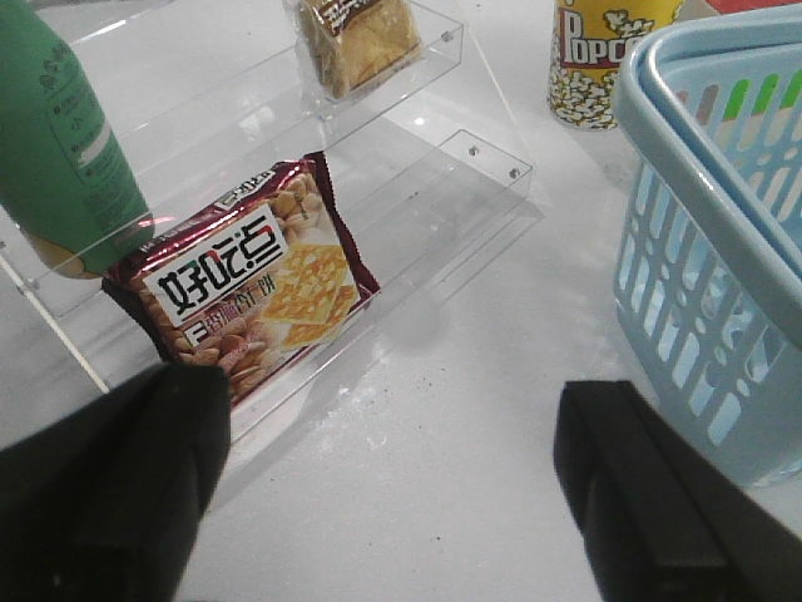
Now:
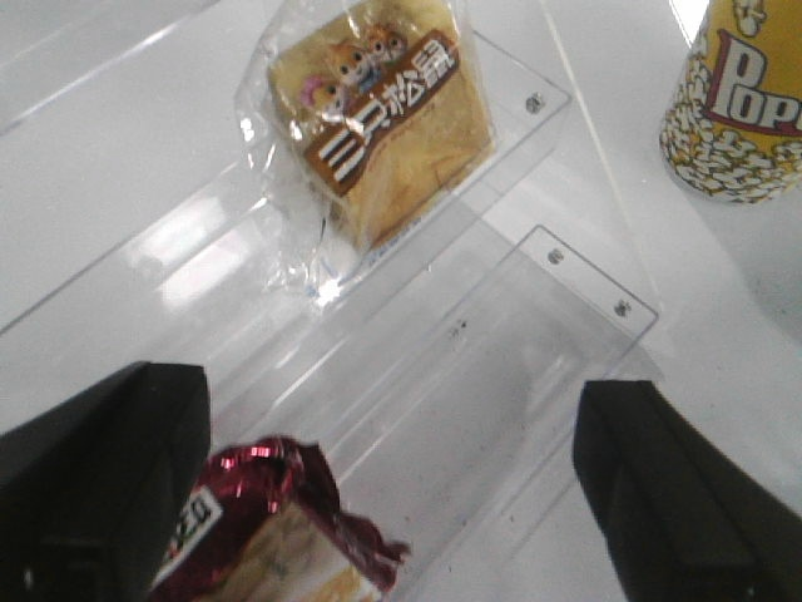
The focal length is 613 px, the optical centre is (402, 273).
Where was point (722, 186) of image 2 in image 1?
[582, 116]
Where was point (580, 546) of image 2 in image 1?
[488, 296]
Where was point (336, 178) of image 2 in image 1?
[332, 26]
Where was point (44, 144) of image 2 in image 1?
[142, 117]
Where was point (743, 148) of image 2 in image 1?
[586, 82]
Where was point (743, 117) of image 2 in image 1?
[580, 59]
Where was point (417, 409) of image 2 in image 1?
[387, 237]
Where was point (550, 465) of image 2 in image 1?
[471, 260]
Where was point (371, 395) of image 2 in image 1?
[357, 231]
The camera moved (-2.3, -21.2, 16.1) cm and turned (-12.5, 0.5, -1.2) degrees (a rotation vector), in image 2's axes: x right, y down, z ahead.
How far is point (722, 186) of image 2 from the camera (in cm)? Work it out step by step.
Same point in image 1: (582, 116)
Lens distortion: small
Without the rotation = (582, 116) rotated by (12.5, -0.5, 1.2) degrees = (596, -33)
Disparity in y = -33 - 186 = -219 px
Pixels from centre = -33 - 273 = -306 px
Depth = (focal length · move down - pixels from centre · move ahead) / disparity = (613 · (-21.2) - (-306) · 16.1) / (-219) = (-12995.6 - (-4926.6)) / (-219) = -8069 / (-219) = 36.8 cm
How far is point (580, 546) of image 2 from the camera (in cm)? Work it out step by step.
Same point in image 1: (488, 296)
Lens distortion: small
Without the rotation = (488, 296) rotated by (12.5, -0.5, 1.2) degrees = (485, 163)
Disparity in y = 163 - 546 = -383 px
Pixels from centre = 163 - 273 = -110 px
Depth = (focal length · move down - pixels from centre · move ahead) / disparity = (613 · (-21.2) - (-110) · 16.1) / (-383) = (-12995.6 - (-1771)) / (-383) = -11224.6 / (-383) = 29.3 cm
